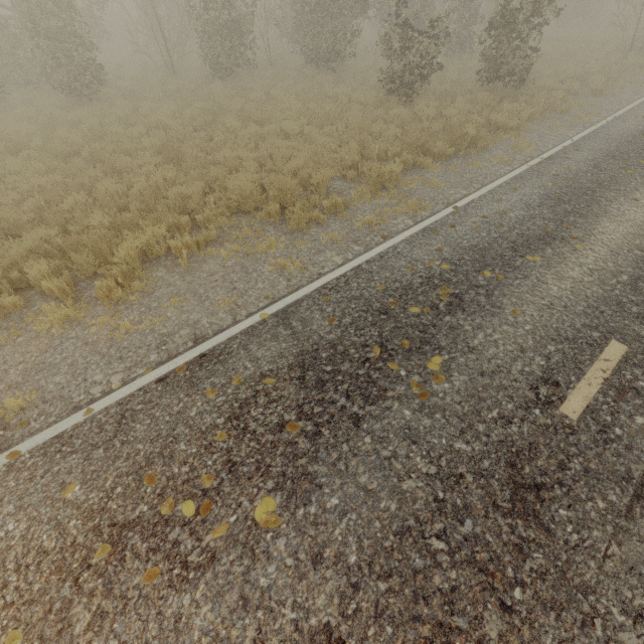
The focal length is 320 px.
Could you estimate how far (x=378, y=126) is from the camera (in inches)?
413

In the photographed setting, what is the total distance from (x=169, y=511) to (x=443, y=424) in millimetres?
2812

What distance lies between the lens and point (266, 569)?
2.64 m

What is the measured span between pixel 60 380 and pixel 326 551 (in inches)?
162

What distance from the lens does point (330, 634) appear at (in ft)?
7.72

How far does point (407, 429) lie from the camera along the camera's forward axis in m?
3.41

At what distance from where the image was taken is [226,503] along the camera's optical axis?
3002 millimetres

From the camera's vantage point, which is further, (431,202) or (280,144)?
(280,144)

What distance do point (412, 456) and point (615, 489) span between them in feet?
5.93

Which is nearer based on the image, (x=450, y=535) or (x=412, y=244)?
(x=450, y=535)

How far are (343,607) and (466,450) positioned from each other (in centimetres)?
174

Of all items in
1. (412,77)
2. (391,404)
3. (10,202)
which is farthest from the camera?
(412,77)

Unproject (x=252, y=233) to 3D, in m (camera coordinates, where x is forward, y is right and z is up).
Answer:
(6.79, -1.48, 1.86)

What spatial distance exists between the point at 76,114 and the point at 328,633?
17.9 meters

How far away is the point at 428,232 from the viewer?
6219 millimetres

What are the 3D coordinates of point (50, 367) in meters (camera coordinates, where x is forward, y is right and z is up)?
(4.54, -3.82, -0.64)

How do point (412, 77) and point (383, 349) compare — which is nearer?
point (383, 349)

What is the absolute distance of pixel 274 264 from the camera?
6020mm

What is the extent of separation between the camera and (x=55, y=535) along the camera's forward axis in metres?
2.91

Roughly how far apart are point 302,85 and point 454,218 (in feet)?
42.2

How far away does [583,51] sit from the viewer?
63.1 feet

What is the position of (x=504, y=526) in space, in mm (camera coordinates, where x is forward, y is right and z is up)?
(2766, 1569, -1759)

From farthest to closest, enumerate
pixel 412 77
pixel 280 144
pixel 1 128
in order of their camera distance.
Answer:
pixel 1 128, pixel 412 77, pixel 280 144
